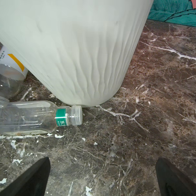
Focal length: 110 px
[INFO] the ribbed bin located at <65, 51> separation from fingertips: 10.5 centimeters
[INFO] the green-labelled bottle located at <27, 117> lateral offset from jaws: 14.0 centimeters to the left
